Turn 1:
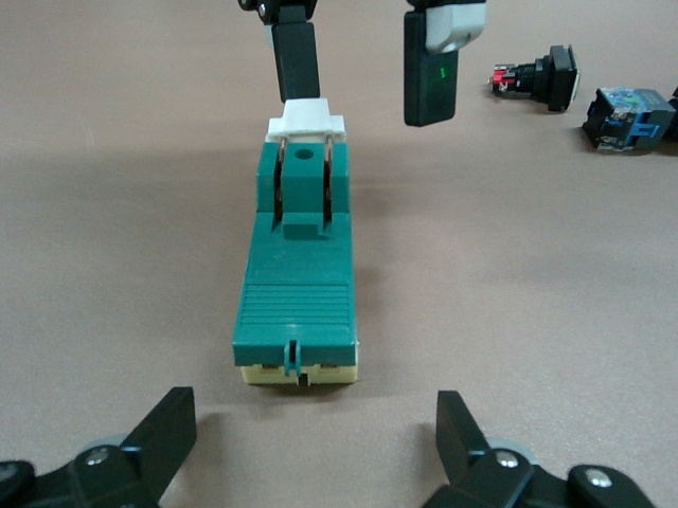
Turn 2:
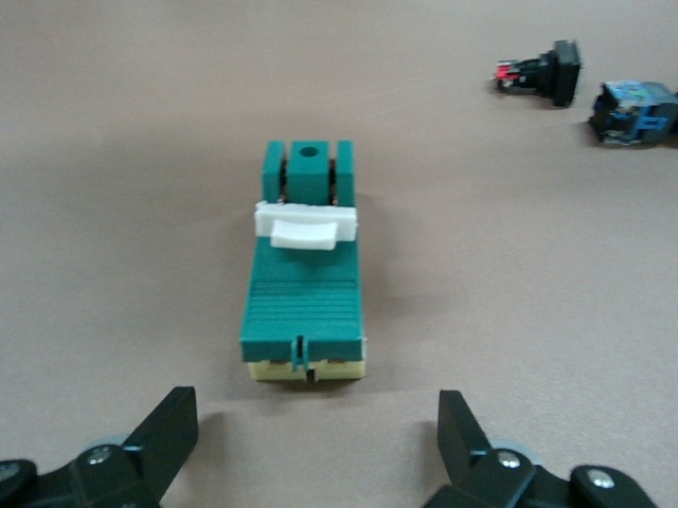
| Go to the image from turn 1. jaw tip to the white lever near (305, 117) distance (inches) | 6 |
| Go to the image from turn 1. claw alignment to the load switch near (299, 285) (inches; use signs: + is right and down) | [0, -2] |
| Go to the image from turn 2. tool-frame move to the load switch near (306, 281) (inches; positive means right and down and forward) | [0, -2, 0] |
